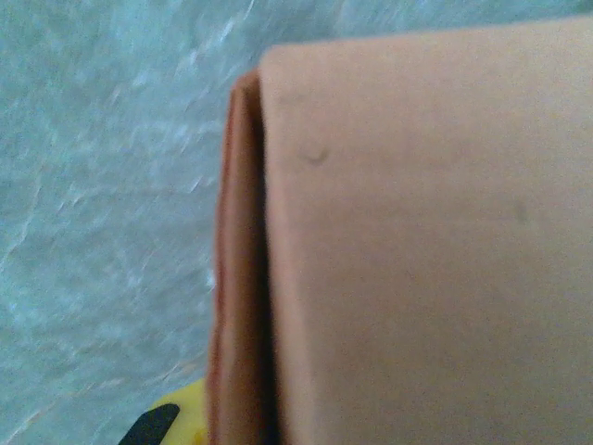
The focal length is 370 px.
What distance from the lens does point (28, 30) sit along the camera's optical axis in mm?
124

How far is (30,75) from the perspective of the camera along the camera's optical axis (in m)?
0.130

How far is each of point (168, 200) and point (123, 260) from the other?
0.122ft

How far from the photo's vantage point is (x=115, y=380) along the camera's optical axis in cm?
19.5

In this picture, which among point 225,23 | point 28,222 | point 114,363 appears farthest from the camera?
point 114,363

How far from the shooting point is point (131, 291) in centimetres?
17.1

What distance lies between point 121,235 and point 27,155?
0.047 m

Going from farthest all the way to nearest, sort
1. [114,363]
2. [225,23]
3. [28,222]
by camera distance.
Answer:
[114,363] > [28,222] > [225,23]

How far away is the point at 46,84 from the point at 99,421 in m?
0.183

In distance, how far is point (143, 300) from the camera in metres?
0.173

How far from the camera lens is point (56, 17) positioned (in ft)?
0.402

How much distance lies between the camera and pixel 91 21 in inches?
4.86

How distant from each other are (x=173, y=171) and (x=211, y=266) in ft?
0.152

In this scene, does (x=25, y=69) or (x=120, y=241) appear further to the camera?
(x=120, y=241)

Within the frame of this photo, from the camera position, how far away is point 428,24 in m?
0.126

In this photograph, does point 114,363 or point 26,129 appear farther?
point 114,363

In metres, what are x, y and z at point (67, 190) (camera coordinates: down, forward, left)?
(-0.014, 0.149, 0.093)

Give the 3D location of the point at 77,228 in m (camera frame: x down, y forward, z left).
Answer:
(0.002, 0.156, 0.093)

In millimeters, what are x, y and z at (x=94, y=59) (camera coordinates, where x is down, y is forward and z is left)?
(-58, 128, 70)

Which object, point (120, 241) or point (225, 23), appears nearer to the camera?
point (225, 23)

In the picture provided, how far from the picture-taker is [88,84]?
0.132m

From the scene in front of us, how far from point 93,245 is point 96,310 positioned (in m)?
0.036

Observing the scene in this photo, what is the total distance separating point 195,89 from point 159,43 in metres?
0.019
